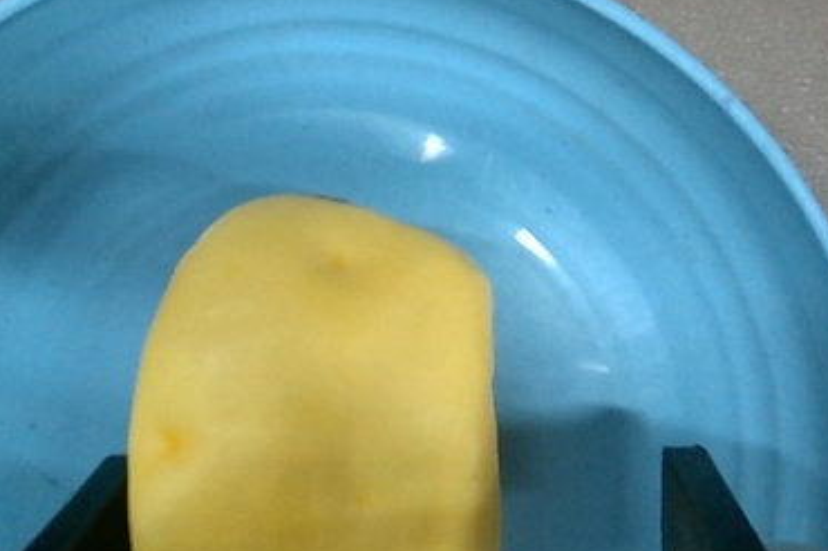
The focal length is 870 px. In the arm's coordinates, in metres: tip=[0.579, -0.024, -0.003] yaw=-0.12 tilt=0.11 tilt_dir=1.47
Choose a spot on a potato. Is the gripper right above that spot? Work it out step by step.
Potato: pixel (318, 437)
Going straight down, the gripper lands at: (411, 507)
Offset right in the picture ~ -0.009 m
Offset up in the picture ~ 0.027 m
Picture right, in the arm's axes = (cos(yaw), sin(yaw)) = (cos(-0.12), sin(-0.12)) = (0.993, -0.120)
Picture up, in the arm's axes = (-sin(yaw), cos(yaw)) = (0.120, 0.993)
Move = offset right * picture right + offset up * picture up = -0.009 * (0.993, -0.120) + 0.027 * (0.120, 0.993) = (-0.006, 0.028) m
Goal = tip + move = (0.579, -0.024) + (-0.006, 0.028) = (0.573, 0.004) m
Distance to move = sqrt((-0.006)**2 + 0.028**2) = 0.029 m
Lined up (within 0.02 m)? 0.029 >= 0.02, so no
